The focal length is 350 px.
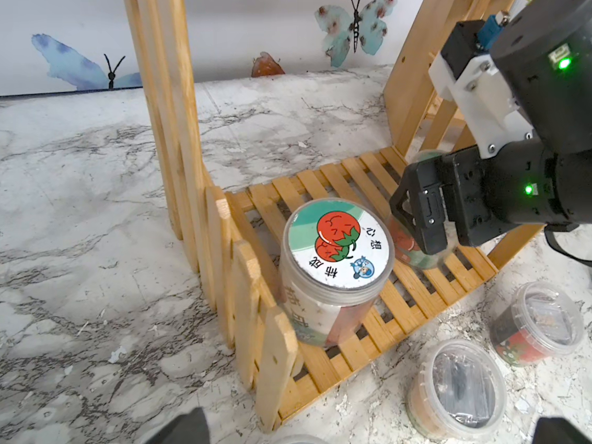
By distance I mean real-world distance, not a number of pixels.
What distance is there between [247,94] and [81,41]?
18.3 centimetres

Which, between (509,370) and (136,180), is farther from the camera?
(136,180)

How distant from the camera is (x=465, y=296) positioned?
366 mm

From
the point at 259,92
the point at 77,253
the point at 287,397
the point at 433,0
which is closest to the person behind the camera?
the point at 287,397

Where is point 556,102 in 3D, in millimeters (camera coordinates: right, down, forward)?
(107, -47, 127)

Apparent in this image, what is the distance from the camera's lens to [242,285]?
185 mm

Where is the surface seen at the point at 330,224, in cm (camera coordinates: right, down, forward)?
(2.8, 0.2, 26.3)

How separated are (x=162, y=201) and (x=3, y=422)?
195mm

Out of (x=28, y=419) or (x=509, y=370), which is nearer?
(x=28, y=419)

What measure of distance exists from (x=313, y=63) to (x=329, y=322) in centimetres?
45.9

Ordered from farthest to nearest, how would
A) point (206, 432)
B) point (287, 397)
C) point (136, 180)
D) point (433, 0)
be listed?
point (433, 0) → point (136, 180) → point (287, 397) → point (206, 432)

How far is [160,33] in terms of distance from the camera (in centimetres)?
17.4

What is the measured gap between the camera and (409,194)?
24.1cm

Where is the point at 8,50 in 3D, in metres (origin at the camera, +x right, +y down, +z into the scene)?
(-0.289, -0.166, 0.443)

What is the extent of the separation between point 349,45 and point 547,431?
61.8 cm

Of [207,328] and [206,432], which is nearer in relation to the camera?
[206,432]

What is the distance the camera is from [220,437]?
271 mm

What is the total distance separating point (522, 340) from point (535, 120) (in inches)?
9.26

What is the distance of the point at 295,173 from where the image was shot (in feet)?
1.453

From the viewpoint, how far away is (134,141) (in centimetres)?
43.7

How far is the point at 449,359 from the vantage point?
25.6cm

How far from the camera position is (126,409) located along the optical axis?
0.917ft

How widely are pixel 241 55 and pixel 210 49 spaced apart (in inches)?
1.67
